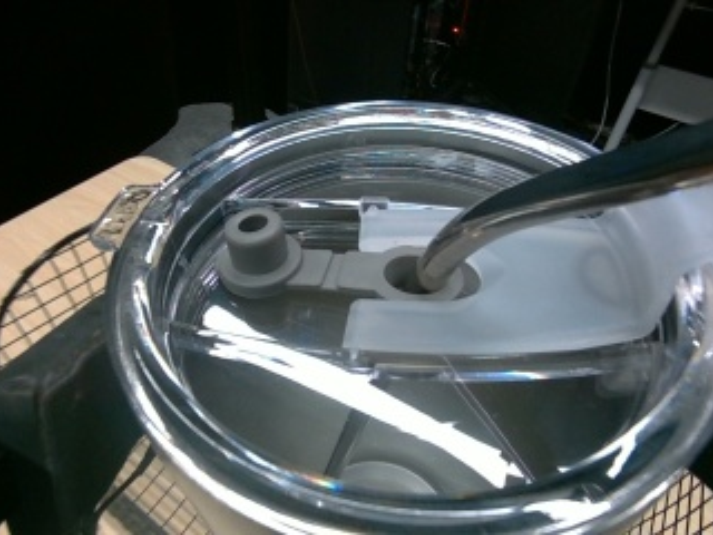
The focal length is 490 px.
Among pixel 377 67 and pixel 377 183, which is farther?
pixel 377 67

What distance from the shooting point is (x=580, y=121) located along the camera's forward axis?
1.854 metres

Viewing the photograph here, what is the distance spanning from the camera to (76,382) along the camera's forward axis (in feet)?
0.202

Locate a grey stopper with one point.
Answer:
[257, 253]

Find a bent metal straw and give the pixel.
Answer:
(616,168)

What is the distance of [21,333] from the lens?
392 millimetres

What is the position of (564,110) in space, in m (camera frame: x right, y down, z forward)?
(0.707, -0.533, 1.645)

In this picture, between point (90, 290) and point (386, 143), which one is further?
point (90, 290)

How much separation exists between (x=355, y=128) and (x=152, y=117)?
59.78 inches

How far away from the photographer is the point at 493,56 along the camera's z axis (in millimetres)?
1801

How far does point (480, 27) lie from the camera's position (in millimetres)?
1796

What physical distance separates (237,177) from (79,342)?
0.050m

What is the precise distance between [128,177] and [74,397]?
0.562 meters

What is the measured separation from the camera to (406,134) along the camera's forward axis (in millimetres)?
120

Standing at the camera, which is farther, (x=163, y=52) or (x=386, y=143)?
(x=163, y=52)

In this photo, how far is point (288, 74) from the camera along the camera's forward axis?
1.595 m

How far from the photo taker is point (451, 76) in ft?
6.509

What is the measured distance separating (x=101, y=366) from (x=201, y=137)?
1.705m

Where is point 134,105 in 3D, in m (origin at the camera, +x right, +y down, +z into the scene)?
(-0.632, -0.461, 1.365)
